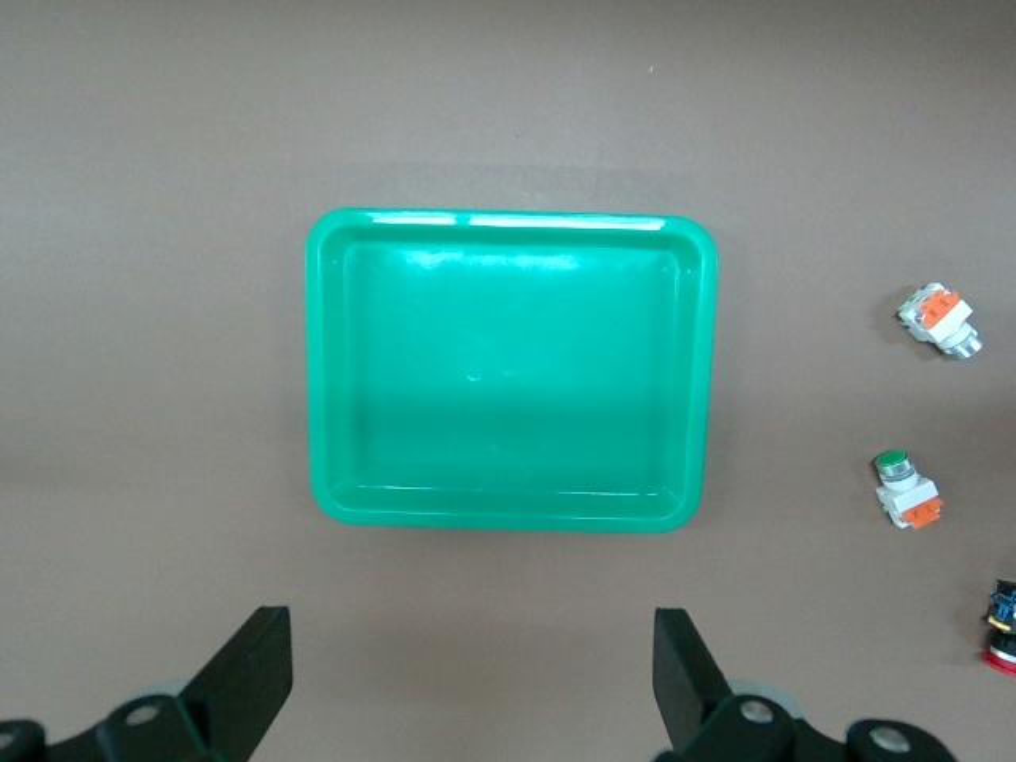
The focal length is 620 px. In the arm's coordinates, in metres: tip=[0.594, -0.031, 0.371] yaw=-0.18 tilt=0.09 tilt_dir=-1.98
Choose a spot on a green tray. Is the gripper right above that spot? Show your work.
Green tray: pixel (510, 361)
Spot straight below the gripper: (509, 385)
Offset right in the image ~ 0.000 m
Offset up in the image ~ 0.020 m
Image right, in the arm's axes = (cos(yaw), sin(yaw)) = (cos(-0.18), sin(-0.18)) = (0.984, -0.179)
Image up, in the arm's axes = (-sin(yaw), cos(yaw)) = (0.179, 0.984)
Move = offset right * image right + offset up * image up = 0.000 * (0.984, -0.179) + 0.020 * (0.179, 0.984) = (0.004, 0.020) m
Goal = tip + move = (0.594, -0.031) + (0.004, 0.020) = (0.598, -0.011) m
Length of the move = sqrt(0.004**2 + 0.020**2) = 0.02040 m
Lined up (within 0.02 m)? 0.02040 >= 0.02, so no
